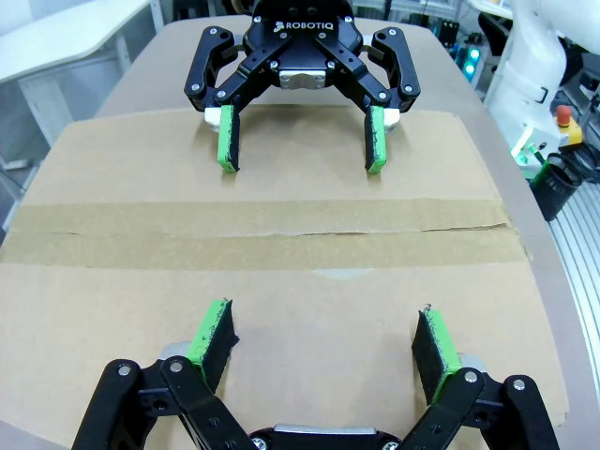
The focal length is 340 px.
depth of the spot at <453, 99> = 17.9 in
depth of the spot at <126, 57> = 34.1 in
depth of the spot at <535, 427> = 2.5 in
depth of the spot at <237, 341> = 5.9 in
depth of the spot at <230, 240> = 7.2 in
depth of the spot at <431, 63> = 20.5 in
